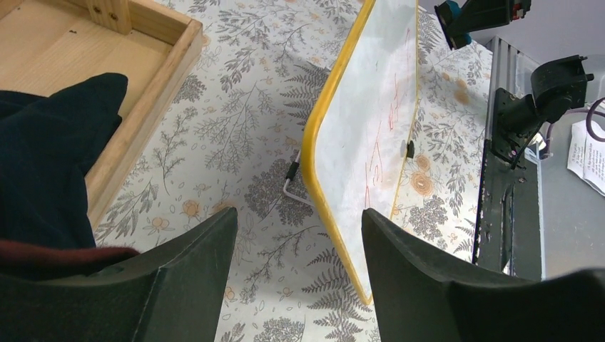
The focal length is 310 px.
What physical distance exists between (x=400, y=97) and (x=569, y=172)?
513mm

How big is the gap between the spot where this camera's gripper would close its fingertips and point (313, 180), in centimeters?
1.9

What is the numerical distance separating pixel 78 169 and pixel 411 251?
0.979 ft

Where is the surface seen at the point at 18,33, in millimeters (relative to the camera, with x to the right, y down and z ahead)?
(-348, -172, 373)

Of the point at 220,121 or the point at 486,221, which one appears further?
the point at 486,221

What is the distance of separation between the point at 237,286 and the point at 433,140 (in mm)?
407

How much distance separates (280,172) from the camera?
0.41 metres

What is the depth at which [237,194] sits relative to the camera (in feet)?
1.25

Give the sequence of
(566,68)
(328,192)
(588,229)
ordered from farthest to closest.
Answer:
(588,229), (566,68), (328,192)

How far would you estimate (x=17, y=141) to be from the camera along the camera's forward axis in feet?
0.84

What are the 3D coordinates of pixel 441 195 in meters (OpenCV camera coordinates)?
(0.221, 0.035, 0.489)

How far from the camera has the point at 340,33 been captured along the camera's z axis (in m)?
0.59

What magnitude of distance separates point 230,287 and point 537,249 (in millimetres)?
498

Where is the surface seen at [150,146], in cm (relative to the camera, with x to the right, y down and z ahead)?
(-18.7, -3.3, 37.2)

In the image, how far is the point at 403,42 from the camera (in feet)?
1.14

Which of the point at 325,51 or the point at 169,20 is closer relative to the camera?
the point at 169,20

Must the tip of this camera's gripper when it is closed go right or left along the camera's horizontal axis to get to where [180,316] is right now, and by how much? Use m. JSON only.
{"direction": "left", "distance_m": 0.031}

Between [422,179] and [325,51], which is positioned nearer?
[422,179]

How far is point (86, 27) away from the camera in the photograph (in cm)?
40.8

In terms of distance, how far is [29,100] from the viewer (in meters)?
0.33

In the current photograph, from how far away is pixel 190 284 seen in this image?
0.293ft

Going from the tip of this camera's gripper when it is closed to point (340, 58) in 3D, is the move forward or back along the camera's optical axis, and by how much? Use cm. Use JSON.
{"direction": "forward", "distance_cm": 3.0}

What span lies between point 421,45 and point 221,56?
437mm

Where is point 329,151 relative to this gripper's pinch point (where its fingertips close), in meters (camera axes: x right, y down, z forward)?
(0.017, -0.032, 0.023)

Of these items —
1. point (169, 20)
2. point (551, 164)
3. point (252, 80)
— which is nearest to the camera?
point (169, 20)

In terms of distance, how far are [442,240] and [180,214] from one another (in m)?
0.36

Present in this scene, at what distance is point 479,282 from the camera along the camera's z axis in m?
0.07
